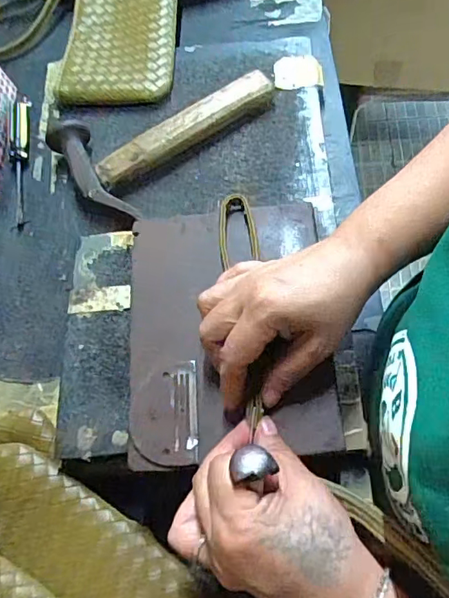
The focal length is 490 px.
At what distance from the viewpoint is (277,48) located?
490 millimetres

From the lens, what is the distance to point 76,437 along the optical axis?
346mm

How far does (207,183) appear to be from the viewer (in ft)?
1.462

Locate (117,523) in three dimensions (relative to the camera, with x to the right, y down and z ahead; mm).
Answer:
(-68, 146, 344)

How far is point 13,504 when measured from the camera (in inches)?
13.71

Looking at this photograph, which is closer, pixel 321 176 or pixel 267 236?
pixel 267 236

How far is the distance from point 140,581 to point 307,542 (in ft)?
0.453

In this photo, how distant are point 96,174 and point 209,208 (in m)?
0.100

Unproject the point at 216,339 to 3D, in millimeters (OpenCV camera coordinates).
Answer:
(-4, 24, 300)

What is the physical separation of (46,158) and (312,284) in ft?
1.054

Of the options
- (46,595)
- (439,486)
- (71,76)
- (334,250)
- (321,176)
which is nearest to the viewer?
(439,486)

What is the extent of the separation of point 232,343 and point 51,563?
0.612 feet

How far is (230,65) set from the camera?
49.1cm

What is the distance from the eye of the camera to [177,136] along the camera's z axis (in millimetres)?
438

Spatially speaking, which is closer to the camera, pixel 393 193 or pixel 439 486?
pixel 439 486

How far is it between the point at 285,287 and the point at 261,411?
0.083 m

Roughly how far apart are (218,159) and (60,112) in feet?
0.552

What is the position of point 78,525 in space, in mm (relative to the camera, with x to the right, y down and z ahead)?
(-91, 144, 339)

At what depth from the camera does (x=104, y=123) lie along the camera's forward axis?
485 millimetres

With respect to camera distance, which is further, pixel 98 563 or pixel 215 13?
pixel 215 13

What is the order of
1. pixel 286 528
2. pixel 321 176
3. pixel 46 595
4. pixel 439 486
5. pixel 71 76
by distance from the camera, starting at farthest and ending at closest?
1. pixel 71 76
2. pixel 321 176
3. pixel 46 595
4. pixel 286 528
5. pixel 439 486

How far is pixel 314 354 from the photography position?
11.29 inches

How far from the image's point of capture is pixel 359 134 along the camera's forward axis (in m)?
1.318
